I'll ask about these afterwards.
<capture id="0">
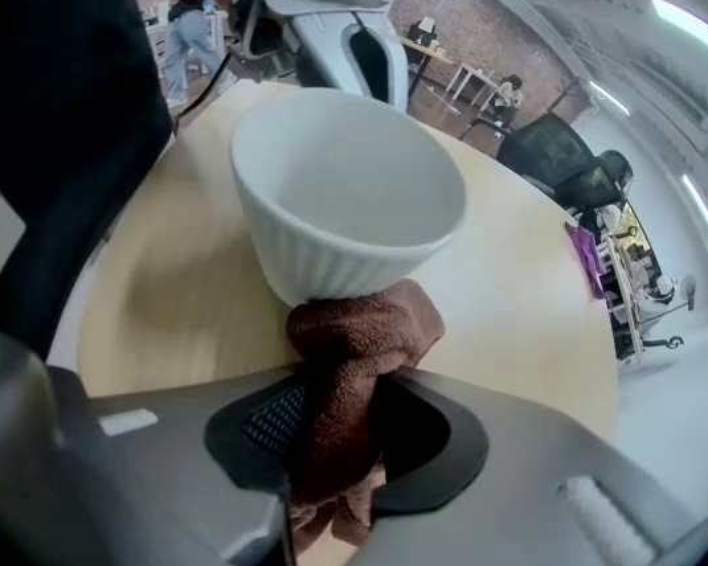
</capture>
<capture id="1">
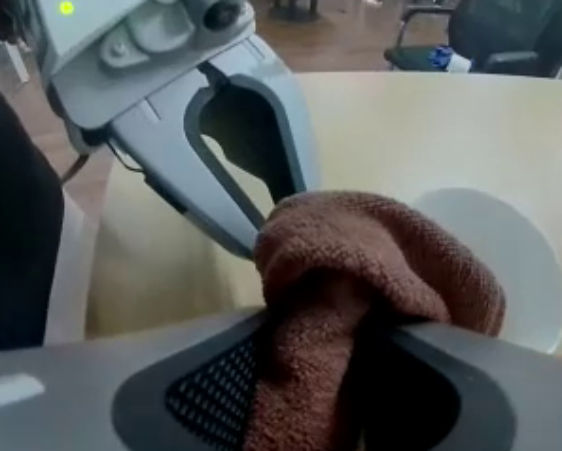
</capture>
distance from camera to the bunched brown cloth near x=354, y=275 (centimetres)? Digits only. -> 9.6
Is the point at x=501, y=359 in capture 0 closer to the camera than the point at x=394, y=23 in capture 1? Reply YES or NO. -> YES
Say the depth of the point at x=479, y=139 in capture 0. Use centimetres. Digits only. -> 233.3
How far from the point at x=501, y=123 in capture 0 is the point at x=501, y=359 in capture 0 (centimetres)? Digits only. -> 505.8
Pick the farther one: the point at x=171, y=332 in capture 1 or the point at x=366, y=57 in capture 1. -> point at x=366, y=57 in capture 1
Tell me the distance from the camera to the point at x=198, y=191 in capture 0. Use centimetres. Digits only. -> 13.5
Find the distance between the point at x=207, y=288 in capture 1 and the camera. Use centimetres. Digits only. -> 19.7
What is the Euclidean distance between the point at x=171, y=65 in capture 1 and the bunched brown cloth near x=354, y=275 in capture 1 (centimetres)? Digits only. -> 11.5
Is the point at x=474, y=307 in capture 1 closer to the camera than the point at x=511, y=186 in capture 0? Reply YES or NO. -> YES
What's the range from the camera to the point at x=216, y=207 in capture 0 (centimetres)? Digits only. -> 13.6
